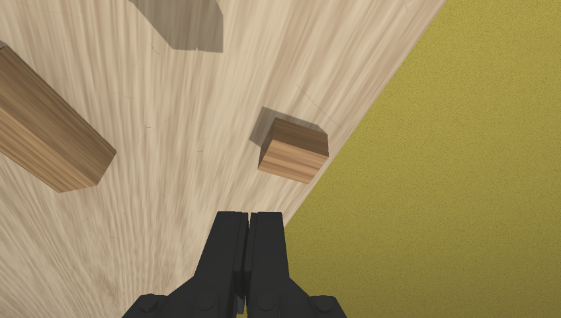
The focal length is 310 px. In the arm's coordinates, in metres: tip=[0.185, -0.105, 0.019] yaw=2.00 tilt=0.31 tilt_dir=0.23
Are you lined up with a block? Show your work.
Block: at (293, 151)
Where the gripper would land: (270, 97)
Offset right in the picture ≈ 0.016 m
Offset up in the picture ≈ -0.024 m
Picture right, in the arm's axes = (cos(yaw), sin(yaw)) = (cos(2.00), sin(2.00)) = (-0.416, 0.909)
Picture up, in the arm's axes = (-sin(yaw), cos(yaw)) = (-0.909, -0.416)
Move = offset right × picture right + offset up × picture up = 0.016 × (-0.416, 0.909) + (-0.024) × (-0.909, -0.416) = (0.015, 0.025) m
Target = tip + move = (0.185, -0.105) + (0.015, 0.025) = (0.200, -0.080) m
Length of the move = √(0.015² + 0.025²) = 0.029 m
Lined up (within 0.02 m)? 0.029 ≥ 0.02, so no
